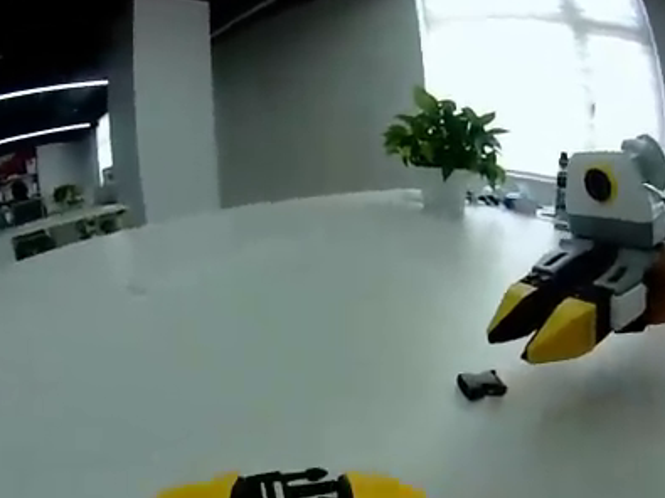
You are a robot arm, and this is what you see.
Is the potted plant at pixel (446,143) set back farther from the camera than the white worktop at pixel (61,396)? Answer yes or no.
Yes

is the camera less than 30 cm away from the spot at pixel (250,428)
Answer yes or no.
Yes

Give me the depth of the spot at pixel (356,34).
Approximately 250.8 cm

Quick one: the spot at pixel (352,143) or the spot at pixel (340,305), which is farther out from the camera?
The spot at pixel (352,143)

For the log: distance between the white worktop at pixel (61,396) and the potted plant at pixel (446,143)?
Approximately 101.2 cm

